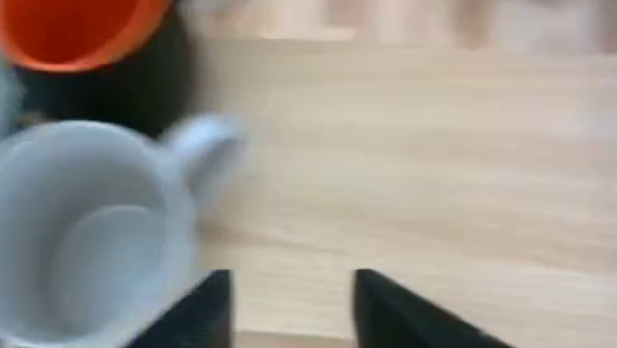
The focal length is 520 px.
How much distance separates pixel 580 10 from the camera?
41.8cm

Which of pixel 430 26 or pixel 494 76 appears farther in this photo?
pixel 430 26

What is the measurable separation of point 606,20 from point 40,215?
41.2cm

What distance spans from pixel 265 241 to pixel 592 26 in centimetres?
29.5

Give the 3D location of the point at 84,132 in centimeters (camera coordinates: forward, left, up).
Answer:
(22.5, 10.2, 1.9)

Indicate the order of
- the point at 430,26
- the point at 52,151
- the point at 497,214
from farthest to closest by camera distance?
1. the point at 430,26
2. the point at 497,214
3. the point at 52,151

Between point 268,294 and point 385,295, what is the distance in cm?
21.6

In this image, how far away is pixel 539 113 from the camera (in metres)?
0.35

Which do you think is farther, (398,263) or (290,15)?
(290,15)

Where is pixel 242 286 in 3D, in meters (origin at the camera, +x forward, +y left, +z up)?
(0.300, 0.039, -0.066)

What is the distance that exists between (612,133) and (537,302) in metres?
0.12

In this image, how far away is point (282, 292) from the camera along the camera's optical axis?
0.30 m

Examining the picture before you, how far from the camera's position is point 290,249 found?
309 millimetres

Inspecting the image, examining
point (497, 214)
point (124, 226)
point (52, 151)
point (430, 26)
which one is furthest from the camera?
point (430, 26)

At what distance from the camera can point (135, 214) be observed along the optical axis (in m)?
0.29

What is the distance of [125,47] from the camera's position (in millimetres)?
231

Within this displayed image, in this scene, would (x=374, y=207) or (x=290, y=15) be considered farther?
(x=290, y=15)

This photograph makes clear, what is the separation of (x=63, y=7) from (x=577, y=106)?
31.3 cm

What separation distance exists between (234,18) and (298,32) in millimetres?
53

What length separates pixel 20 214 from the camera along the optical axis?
23.2 cm

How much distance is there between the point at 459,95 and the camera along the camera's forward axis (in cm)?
35.2

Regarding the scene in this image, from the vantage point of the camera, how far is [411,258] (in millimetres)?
310

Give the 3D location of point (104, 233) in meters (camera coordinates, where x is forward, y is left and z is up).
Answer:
(0.284, 0.117, -0.034)
